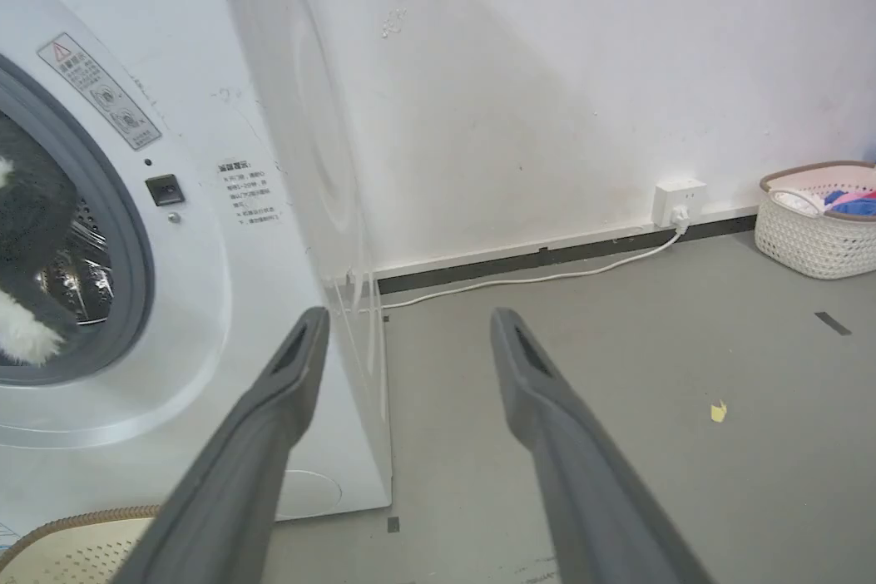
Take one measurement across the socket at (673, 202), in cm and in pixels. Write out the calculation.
Real size: about 11.3 cm
Opposite edges: (653, 206), (708, 198)
Size in the image = sqrt((708 - 653)^2 + (206 - 198)^2) = 56 px
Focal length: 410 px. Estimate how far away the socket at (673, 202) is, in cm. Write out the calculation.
Depth = focal length * real size / size in the image = 410 * 11.3 / 56 = 82.7 cm
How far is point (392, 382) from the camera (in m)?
0.763
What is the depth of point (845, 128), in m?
0.813
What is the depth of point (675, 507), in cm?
50.2
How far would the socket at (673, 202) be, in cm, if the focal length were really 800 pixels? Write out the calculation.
Depth = focal length * real size / size in the image = 800 * 11.3 / 56 = 161.4 cm
